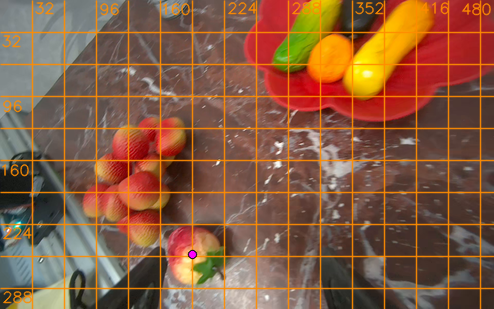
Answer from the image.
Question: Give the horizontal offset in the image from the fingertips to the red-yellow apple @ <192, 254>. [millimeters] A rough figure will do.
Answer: 46 millimetres left

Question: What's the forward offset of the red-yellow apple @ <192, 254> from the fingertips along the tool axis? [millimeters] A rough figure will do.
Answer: 51 millimetres

